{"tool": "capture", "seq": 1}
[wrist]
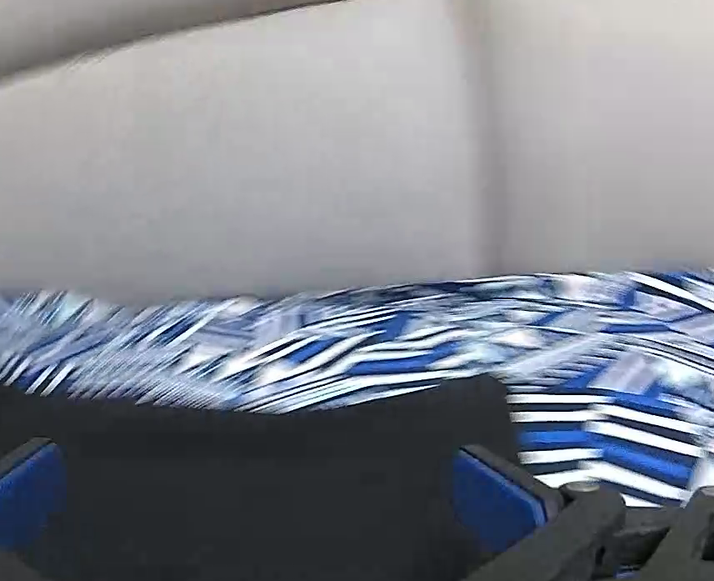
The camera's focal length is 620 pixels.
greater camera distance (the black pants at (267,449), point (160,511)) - The black pants at (267,449).
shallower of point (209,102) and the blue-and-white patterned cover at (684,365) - The blue-and-white patterned cover at (684,365).
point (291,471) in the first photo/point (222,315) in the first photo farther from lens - Point (222,315) in the first photo.
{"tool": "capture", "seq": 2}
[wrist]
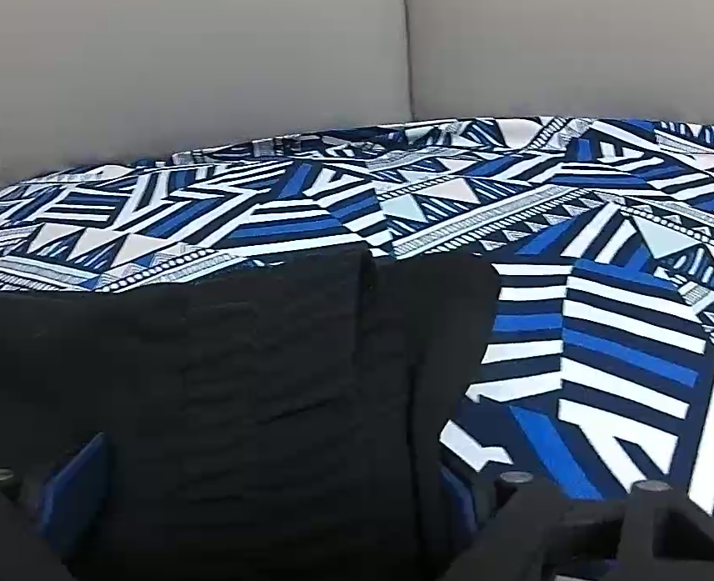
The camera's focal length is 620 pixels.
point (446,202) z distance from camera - 27.2 centimetres.
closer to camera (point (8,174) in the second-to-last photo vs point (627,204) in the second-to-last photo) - Point (627,204) in the second-to-last photo.
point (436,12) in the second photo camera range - 36.3 centimetres.
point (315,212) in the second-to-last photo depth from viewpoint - 48.7 centimetres.
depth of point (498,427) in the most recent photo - 16.2 centimetres.
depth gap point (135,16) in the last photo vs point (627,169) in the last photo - 6.7 centimetres.
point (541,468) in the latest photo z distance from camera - 15.0 centimetres.
